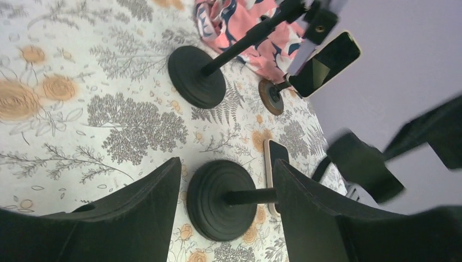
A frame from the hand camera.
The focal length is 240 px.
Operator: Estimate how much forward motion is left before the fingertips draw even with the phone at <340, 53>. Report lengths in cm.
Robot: 35.0 cm
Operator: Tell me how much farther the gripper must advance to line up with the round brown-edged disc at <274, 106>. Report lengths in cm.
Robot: 32.0 cm
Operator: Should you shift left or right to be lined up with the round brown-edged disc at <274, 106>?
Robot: Right
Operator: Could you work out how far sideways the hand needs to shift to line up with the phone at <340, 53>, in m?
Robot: Right: 0.223 m
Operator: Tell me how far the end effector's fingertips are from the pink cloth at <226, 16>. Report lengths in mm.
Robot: 413 mm
